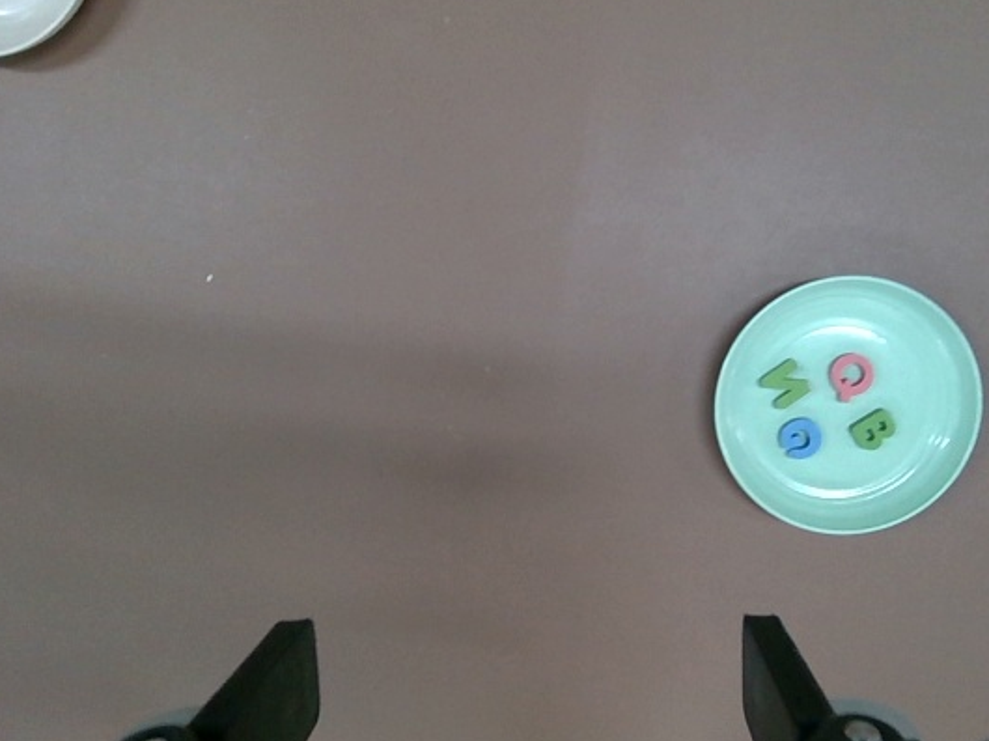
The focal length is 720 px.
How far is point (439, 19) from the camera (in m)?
0.550
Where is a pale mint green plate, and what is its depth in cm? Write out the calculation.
Location: (848, 447)
Endpoints: (715, 405), (982, 405)
Apparent size = 982 - 715 = 267 px
Actual size ≈ 19.8 cm
Depth = focal length * actual size / apparent size = 720 * 19.8 / 267 = 53.4 cm
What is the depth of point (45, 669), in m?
0.644
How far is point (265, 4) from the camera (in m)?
0.557
